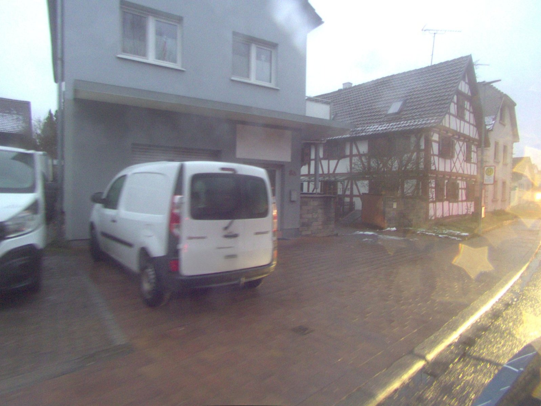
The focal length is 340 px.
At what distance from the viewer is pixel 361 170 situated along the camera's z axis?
19.5 m

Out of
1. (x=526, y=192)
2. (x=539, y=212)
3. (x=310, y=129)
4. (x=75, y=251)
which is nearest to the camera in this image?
(x=75, y=251)

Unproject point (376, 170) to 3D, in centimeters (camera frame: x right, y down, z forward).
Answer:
(493, -146, 1612)

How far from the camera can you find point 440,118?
16.3 m

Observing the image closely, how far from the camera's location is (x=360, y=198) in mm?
19699

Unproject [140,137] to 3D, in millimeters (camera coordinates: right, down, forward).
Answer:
(-3125, -1508, 7800)

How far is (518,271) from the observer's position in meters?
7.64

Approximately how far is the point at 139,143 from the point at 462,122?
18136mm

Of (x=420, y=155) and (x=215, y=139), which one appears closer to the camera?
(x=215, y=139)

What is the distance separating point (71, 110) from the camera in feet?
22.8

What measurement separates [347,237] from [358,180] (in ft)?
29.4

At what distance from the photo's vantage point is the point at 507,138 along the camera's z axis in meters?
26.4

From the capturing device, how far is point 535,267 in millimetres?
8369

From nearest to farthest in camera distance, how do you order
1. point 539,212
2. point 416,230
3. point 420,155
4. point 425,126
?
point 416,230 → point 420,155 → point 425,126 → point 539,212

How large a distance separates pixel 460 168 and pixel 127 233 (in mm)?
19780

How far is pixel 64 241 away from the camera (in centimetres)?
704

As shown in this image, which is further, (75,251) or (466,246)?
(466,246)

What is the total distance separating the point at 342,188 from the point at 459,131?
22.4ft

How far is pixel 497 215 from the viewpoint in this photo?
24.1 m

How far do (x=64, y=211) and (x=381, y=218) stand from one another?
41.6 feet

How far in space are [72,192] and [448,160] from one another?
17939 millimetres

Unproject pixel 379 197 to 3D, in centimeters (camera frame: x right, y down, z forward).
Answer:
(490, -23, 1566)

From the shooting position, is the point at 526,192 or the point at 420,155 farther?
the point at 526,192
